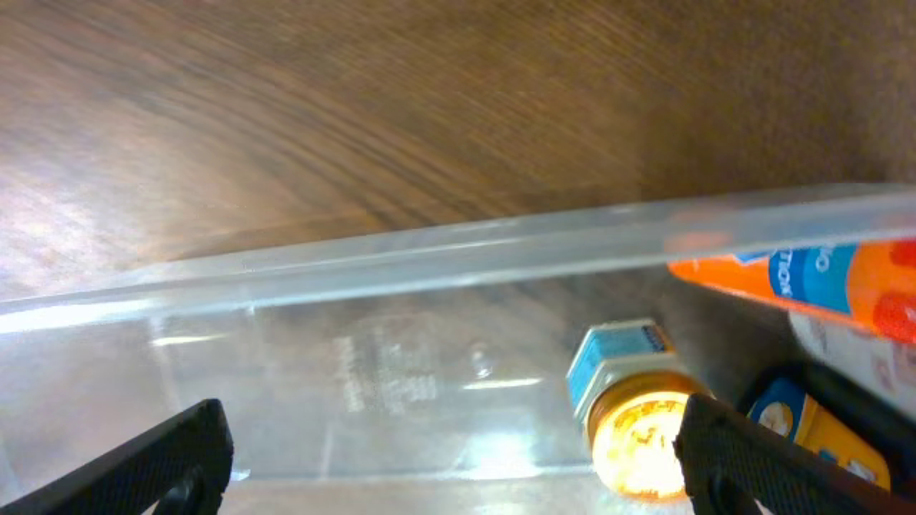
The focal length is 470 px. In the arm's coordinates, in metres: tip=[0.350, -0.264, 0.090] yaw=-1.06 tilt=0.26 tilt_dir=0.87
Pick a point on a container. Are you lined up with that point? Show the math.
Container: pixel (377, 348)
Going straight down, the gripper lands at: (479, 290)
Error right in the picture ≈ -0.044 m
Error up in the picture ≈ -0.027 m
Picture right, in the arm's axes = (cos(yaw), sin(yaw)) = (cos(-1.06), sin(-1.06)) = (0.489, -0.872)
Picture up, in the arm's axes = (-sin(yaw), cos(yaw)) = (0.872, 0.489)
Move = error right × picture right + error up × picture up = -0.044 × (0.489, -0.872) + (-0.027) × (0.872, 0.489) = (-0.045, 0.025) m
Target = tip + move = (0.350, -0.264) + (-0.045, 0.025) = (0.305, -0.239) m
Length of the move = √((-0.045)² + 0.025²) = 0.051 m
Lined up (within 0.02 m)? 0.051 ≥ 0.02, so no
